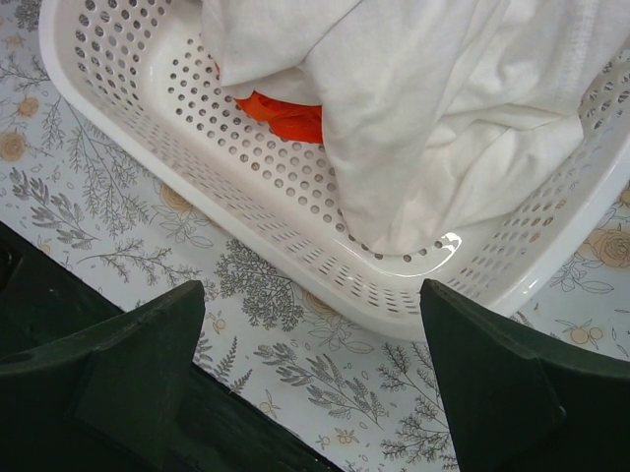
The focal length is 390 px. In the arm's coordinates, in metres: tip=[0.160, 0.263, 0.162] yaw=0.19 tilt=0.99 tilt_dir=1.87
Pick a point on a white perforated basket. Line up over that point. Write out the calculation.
White perforated basket: pixel (128, 61)
Spot straight below the gripper: (331, 287)
Error right in the image ≈ -0.171 m
Error up in the image ≈ 0.179 m
Image right, in the arm's axes = (cos(yaw), sin(yaw)) = (cos(0.19), sin(0.19)) = (0.982, 0.189)
Image up, in the arm's axes = (-sin(yaw), cos(yaw)) = (-0.189, 0.982)
Move = error right × image right + error up × image up = -0.171 × (0.982, 0.189) + 0.179 × (-0.189, 0.982) = (-0.202, 0.143) m
New position = tip + move = (0.160, 0.263) + (-0.202, 0.143) = (-0.042, 0.406) m
Length of the move = √((-0.202)² + 0.143²) = 0.247 m
Lined up before moving (within 0.02 m)? 0.247 ≥ 0.02, so no
